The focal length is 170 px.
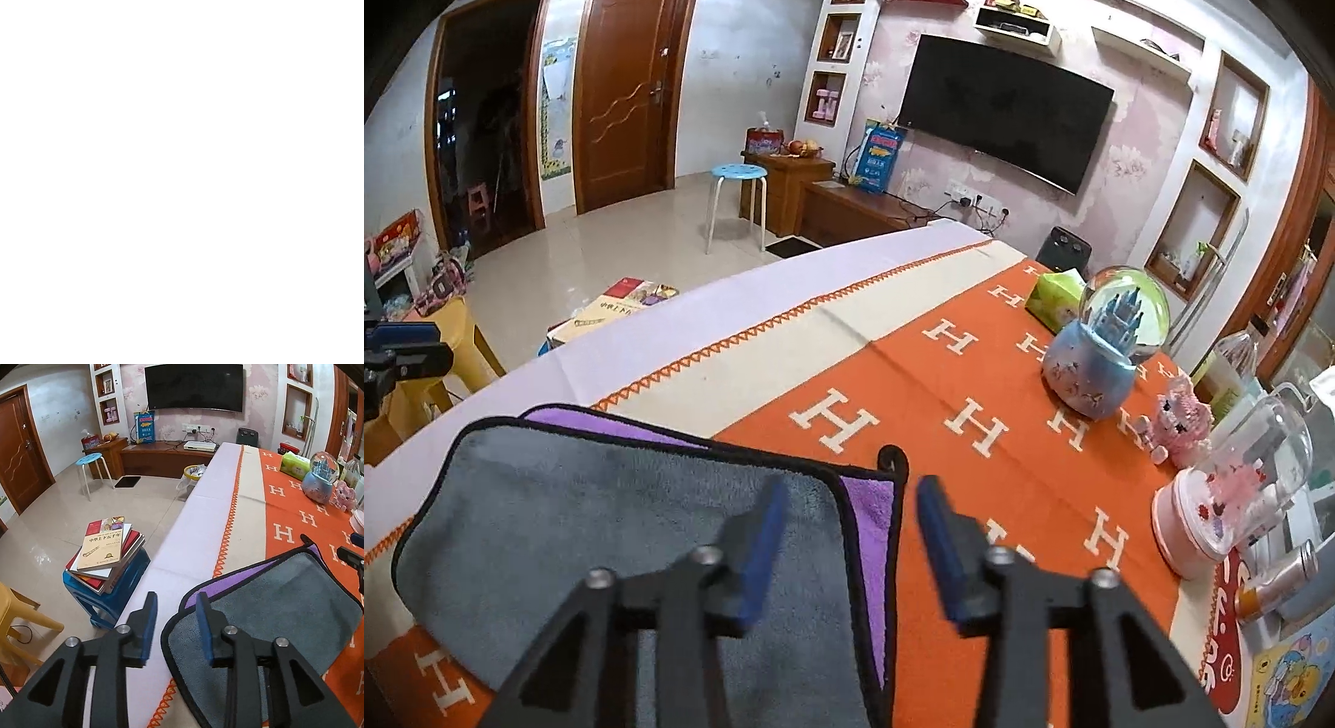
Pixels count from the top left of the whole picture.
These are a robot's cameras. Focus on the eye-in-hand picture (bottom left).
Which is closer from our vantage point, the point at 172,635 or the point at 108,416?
the point at 172,635

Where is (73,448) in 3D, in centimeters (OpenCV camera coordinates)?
(-203.9, -192.0, 243.2)

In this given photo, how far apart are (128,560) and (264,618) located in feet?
1.564

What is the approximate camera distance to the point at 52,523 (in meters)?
1.533

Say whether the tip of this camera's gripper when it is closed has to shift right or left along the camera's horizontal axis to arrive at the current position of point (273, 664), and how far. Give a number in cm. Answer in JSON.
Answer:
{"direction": "right", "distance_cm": 5.0}

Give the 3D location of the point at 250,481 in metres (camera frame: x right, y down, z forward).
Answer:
(0.190, -0.178, 0.426)

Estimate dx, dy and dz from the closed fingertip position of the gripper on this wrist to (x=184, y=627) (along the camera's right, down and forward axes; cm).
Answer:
(0.9, 5.2, 5.4)

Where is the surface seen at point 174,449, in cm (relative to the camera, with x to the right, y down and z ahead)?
(-7.3, -105.3, 167.6)

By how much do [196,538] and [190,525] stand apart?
0.033m

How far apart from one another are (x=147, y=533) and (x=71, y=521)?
2.937ft

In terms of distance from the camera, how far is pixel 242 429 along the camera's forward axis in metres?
1.407

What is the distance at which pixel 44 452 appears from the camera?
1.898 metres

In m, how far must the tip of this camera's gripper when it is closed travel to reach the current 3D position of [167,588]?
0.103

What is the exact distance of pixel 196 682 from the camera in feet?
0.444

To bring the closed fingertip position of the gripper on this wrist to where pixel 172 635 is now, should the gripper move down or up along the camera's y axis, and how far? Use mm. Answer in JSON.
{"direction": "down", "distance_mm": 59}

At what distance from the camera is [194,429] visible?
5.645 ft

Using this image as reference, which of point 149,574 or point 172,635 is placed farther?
point 149,574

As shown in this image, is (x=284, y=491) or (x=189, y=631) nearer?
(x=189, y=631)

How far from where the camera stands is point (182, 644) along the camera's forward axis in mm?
167

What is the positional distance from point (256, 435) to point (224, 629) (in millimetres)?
1898

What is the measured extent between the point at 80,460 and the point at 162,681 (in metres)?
2.038

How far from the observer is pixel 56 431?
6.222 feet

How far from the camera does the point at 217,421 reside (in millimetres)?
1571

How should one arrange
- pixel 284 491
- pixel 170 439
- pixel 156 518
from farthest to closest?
pixel 170 439, pixel 156 518, pixel 284 491

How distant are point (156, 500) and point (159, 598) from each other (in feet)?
5.056

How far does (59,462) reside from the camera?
2.283 m

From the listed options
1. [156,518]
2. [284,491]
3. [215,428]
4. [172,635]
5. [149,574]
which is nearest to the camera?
[172,635]
